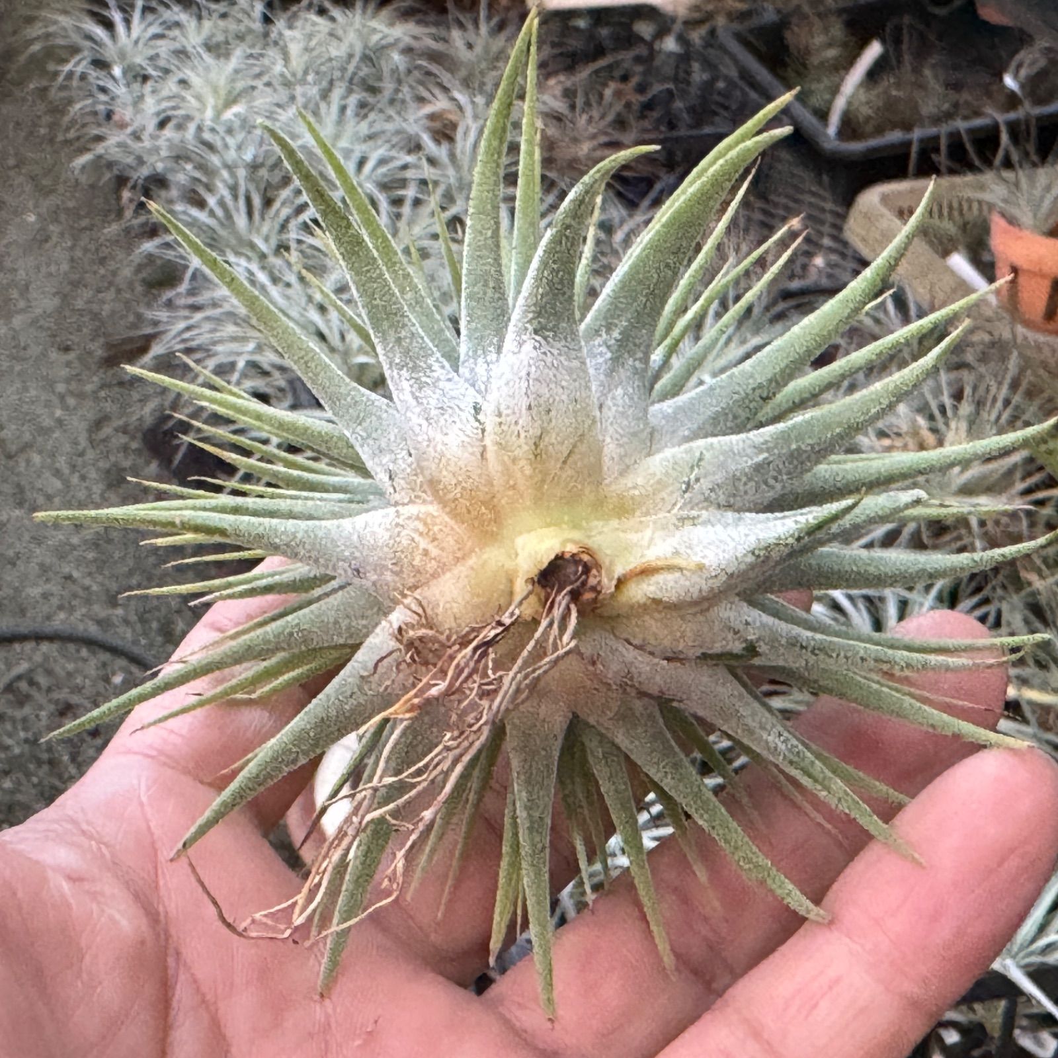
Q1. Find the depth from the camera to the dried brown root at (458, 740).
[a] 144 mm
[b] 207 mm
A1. b

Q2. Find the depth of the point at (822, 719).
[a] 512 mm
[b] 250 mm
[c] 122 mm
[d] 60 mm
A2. b

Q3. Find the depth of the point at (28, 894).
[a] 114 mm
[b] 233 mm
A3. b

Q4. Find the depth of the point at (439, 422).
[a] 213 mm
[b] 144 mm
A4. a

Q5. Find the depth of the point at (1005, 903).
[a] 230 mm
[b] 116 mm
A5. a

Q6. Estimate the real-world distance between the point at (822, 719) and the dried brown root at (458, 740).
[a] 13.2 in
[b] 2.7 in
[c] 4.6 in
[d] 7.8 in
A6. b

